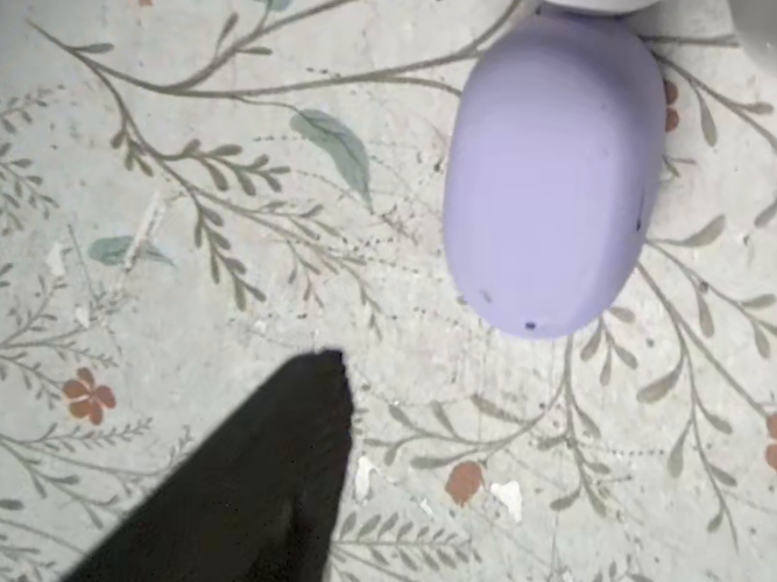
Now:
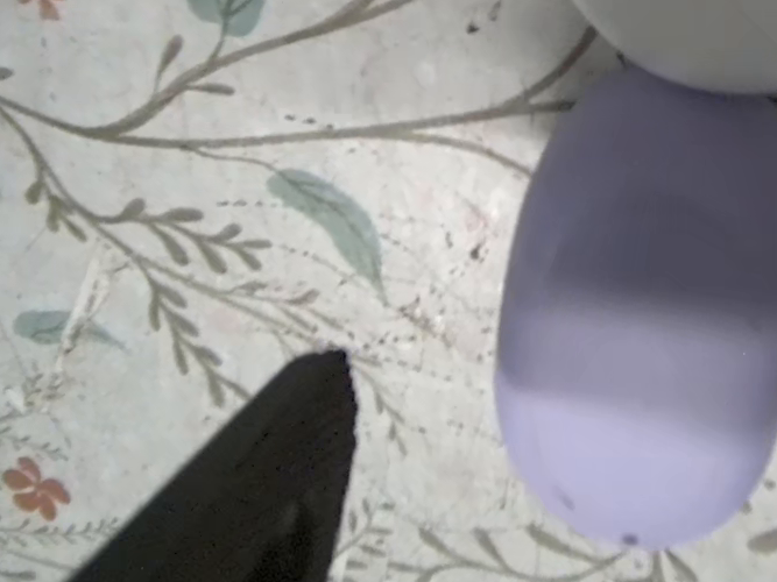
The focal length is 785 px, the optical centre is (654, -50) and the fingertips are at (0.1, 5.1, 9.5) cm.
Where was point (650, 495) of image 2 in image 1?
[543, 291]
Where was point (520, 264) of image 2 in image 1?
[458, 150]
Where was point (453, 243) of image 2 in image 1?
[422, 160]
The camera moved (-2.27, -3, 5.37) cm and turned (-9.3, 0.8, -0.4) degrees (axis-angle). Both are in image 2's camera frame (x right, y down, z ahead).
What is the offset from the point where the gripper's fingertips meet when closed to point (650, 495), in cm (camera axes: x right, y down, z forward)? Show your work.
Match in image 1: (543, 291)
Lens distortion: small
With the camera's turn undone = (543, 291) rotated by (9.3, -0.8, 0.4) degrees = (536, 148)
Disparity in y = 148 − 495 = -347 px
Pixels from centre = 148 − (-50) = 198 px
Depth = (focal length × move down − pixels from centre × move ahead) ÷ disparity = (785 × (-3) − 198 × 5.37) ÷ (-347) = (-2355 − 1063.26) ÷ (-347) = -3418.26 ÷ (-347) = 9.9 cm
Right of the camera ≈ 0.0 cm
Down from the camera ≈ 6.4 cm
Offset = (right, down, depth) − fingertips = (0.0, 6.4, 9.9) − (0.1, 5.1, 9.5) = (-0.1, 1.3, 0.4) cm
Is that point where the fingertips would close? maybe
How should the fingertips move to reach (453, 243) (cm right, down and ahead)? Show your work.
Match in image 1: (422, 160)
Lens distortion: small
With the camera's turn undone = (422, 160) rotated by (9.3, -0.8, 0.4) degrees = (416, 27)
Disparity in y = 27 − 243 = -216 px
Pixels from centre = 27 − (-50) = 77 px
Depth = (focal length × move down − pixels from centre × move ahead) ÷ disparity = (785 × (-3) − 77 × 5.37) ÷ (-216) = (-2355 − 413.49) ÷ (-216) = -2768.49 ÷ (-216) = 12.8 cm
Right of the camera ≈ -3.3 cm
Down from the camera ≈ 4.5 cm
Offset = (right, down, depth) − fingertips = (-3.3, 4.5, 12.8) − (0.1, 5.1, 9.5) = (-3.4, -0.6, 3.3) cm
Is that point where the fingertips would close? no
